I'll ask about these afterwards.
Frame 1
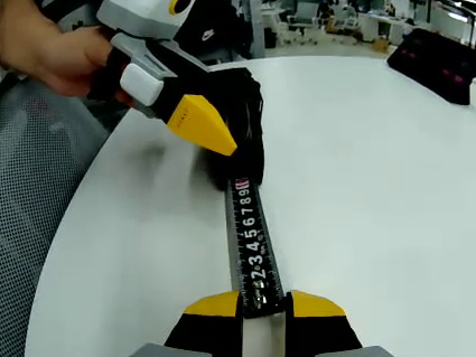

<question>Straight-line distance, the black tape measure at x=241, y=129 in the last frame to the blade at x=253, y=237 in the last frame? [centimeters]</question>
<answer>I get 8.5 cm.</answer>
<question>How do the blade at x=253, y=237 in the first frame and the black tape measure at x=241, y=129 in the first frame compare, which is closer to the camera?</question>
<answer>The blade, I think.</answer>
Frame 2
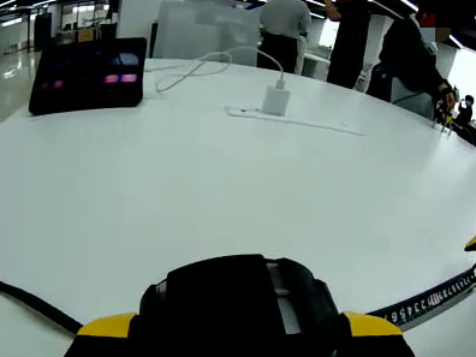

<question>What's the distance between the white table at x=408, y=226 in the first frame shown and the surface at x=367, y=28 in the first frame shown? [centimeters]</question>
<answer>Roughly 495.1 cm in a straight line.</answer>
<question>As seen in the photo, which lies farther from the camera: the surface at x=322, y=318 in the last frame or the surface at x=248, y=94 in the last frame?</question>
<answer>Farther: the surface at x=248, y=94 in the last frame</answer>
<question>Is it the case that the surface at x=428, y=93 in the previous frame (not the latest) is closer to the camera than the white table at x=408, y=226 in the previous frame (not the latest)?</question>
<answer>Nope</answer>
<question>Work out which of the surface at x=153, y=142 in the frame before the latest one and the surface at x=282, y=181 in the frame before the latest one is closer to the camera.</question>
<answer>Going with the surface at x=282, y=181 in the frame before the latest one.</answer>
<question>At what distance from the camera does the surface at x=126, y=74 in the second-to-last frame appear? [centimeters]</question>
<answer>It's roughly 14.7 cm from the lens.</answer>
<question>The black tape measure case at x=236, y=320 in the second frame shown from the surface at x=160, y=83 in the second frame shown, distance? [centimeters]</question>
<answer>Approximately 60.5 cm.</answer>
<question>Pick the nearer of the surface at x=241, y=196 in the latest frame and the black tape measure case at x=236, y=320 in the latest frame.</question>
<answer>The black tape measure case at x=236, y=320 in the latest frame, I think.</answer>
